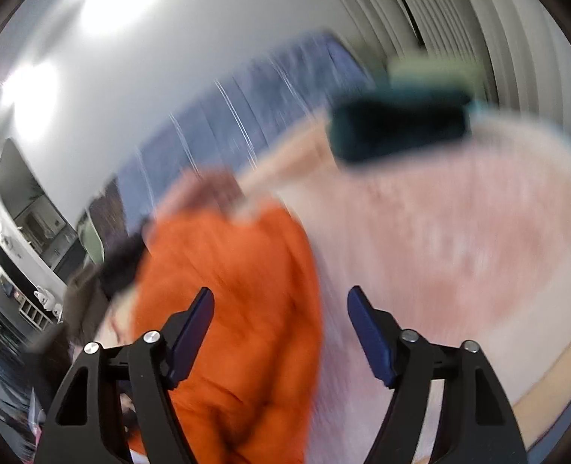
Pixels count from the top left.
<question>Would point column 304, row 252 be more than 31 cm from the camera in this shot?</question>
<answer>No</answer>
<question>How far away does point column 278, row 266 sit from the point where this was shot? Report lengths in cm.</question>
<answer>20.1 cm</answer>
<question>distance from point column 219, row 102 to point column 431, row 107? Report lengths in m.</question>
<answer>1.076 m</answer>
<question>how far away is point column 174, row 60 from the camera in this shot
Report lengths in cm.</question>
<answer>95.8 cm</answer>
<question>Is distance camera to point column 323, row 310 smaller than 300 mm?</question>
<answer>Yes</answer>
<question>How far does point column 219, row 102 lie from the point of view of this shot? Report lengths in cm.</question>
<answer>102.0 cm</answer>
